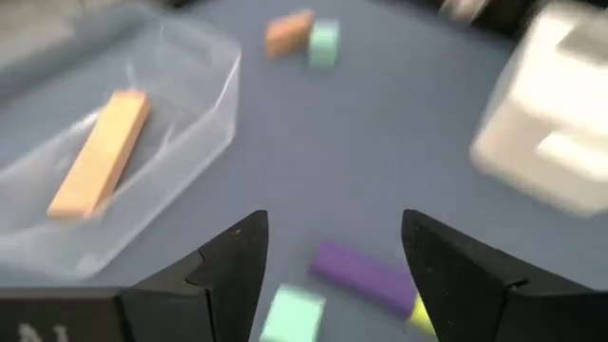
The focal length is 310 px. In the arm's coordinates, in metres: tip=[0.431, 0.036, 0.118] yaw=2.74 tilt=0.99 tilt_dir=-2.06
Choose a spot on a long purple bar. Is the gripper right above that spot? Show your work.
Long purple bar: at (385, 284)
Going straight down, the gripper lands at: (300, 304)
Gap right in the picture: about 0.057 m
Gap up in the picture: about 0.013 m
Picture right, in the arm's axes = (cos(yaw), sin(yaw)) = (cos(2.74), sin(2.74)) = (-0.920, 0.391)
Picture up, in the arm's axes = (-sin(yaw), cos(yaw)) = (-0.391, -0.920)
Move = gap right * picture right + gap up * picture up = 0.057 * (-0.920, 0.391) + 0.013 * (-0.391, -0.920) = (-0.058, 0.010) m
New position = tip + move = (0.431, 0.036) + (-0.058, 0.010) = (0.373, 0.046) m
Distance to move = sqrt((-0.058)^2 + 0.010^2) = 0.059 m
Lined up (within 0.02 m)? 0.059 >= 0.02, so no
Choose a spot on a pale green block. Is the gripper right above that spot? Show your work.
Pale green block: at (296, 308)
Going straight down, the gripper lands at: (300, 304)
Gap right in the picture: about -0.002 m
Gap up in the picture: about -0.002 m
Picture right, in the arm's axes = (cos(yaw), sin(yaw)) = (cos(2.74), sin(2.74)) = (-0.920, 0.391)
Picture up, in the arm's axes = (-sin(yaw), cos(yaw)) = (-0.391, -0.920)
Move = gap right * picture right + gap up * picture up = -0.002 * (-0.920, 0.391) + (-0.002) * (-0.391, -0.920) = (0.003, 0.001) m
New position = tip + move = (0.431, 0.036) + (0.003, 0.001) = (0.434, 0.037) m
Distance to move = sqrt(0.003^2 + 0.001^2) = 0.003 m
Lined up (within 0.02 m)? 0.003 < 0.02, so yes
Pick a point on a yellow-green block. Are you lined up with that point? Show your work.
Yellow-green block: at (419, 318)
Going straight down, the gripper lands at: (300, 304)
Gap right in the picture: about 0.081 m
Gap up in the picture: about -0.006 m
Picture right, in the arm's axes = (cos(yaw), sin(yaw)) = (cos(2.74), sin(2.74)) = (-0.920, 0.391)
Picture up, in the arm's axes = (-sin(yaw), cos(yaw)) = (-0.391, -0.920)
Move = gap right * picture right + gap up * picture up = 0.081 * (-0.920, 0.391) + (-0.006) * (-0.391, -0.920) = (-0.072, 0.037) m
New position = tip + move = (0.431, 0.036) + (-0.072, 0.037) = (0.359, 0.073) m
Distance to move = sqrt((-0.072)^2 + 0.037^2) = 0.081 m
Lined up (within 0.02 m)? 0.081 >= 0.02, so no
